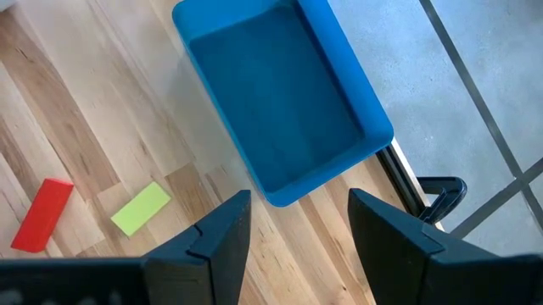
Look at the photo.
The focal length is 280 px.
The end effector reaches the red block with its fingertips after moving 262 millimeters left, 109 millimeters down and 157 millimeters forward.
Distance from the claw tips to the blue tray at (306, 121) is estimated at 296 millimeters.
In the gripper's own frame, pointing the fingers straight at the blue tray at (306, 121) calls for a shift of 33 millimeters right and 41 millimeters down.
